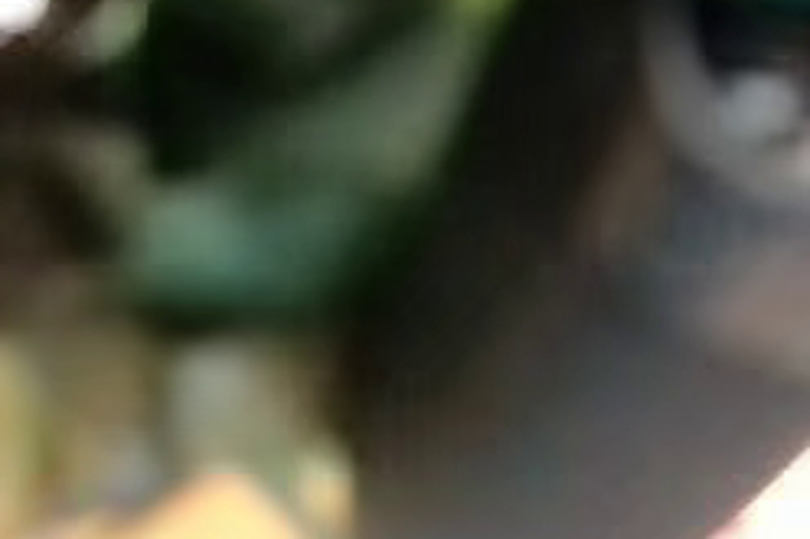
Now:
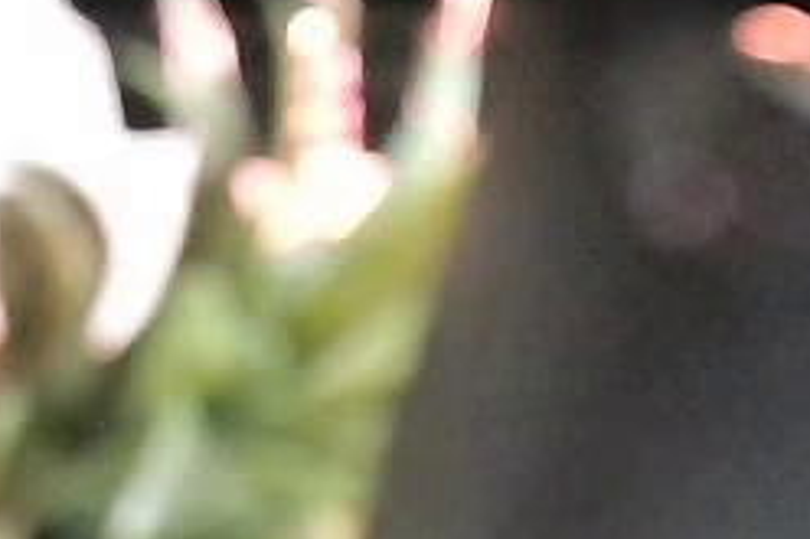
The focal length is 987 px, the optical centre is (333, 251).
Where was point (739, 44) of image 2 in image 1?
moved
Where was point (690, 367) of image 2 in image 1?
on the gripper
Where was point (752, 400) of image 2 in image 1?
on the gripper
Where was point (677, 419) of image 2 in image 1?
on the gripper
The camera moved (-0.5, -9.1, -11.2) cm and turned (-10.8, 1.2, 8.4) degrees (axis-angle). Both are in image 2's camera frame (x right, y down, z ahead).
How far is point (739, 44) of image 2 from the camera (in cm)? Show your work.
Match in image 1: it moved, so can't triangulate
Depth: about 5.0 cm
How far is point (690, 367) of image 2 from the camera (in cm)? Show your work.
Match in image 1: it moves with the camera, so can't triangulate
Depth: about 6.0 cm
